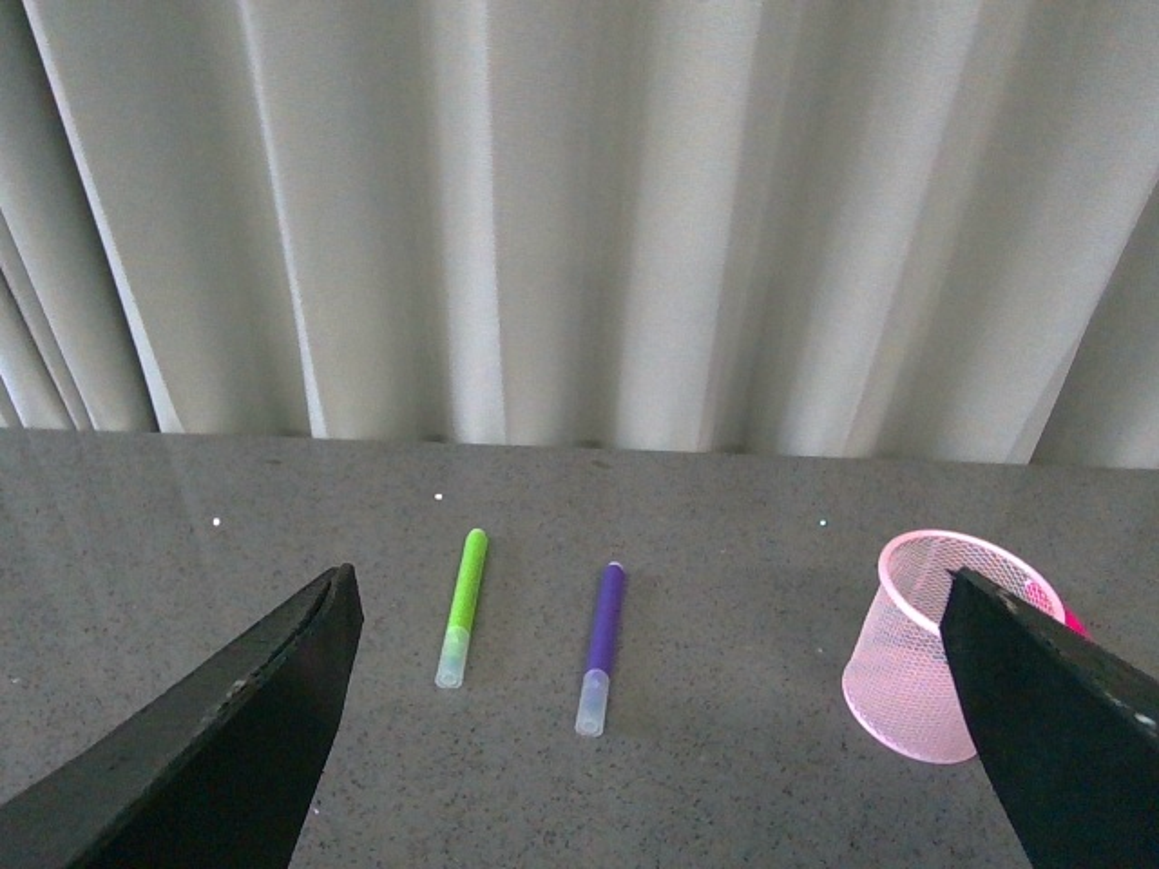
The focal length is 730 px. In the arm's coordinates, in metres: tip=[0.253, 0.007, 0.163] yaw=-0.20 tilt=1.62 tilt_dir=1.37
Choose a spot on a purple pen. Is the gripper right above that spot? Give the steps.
Purple pen: at (598, 645)
Going straight down, the gripper lands: below the picture
Gap right in the picture ≈ 0.013 m
Gap up in the picture ≈ 0.262 m
Picture right, in the arm's axes = (cos(yaw), sin(yaw)) = (cos(-0.20), sin(-0.20)) = (0.980, -0.199)
Picture up, in the arm's axes = (-sin(yaw), cos(yaw)) = (0.199, 0.980)
Move = gap right · picture right + gap up · picture up = 0.013 · (0.980, -0.199) + 0.262 · (0.199, 0.980) = (0.065, 0.254) m
Goal = tip + move = (0.253, 0.007) + (0.065, 0.254) = (0.318, 0.261) m
Distance to move = √(0.065² + 0.254²) = 0.262 m
Lined up (within 0.02 m)? 0.262 ≥ 0.02, so no
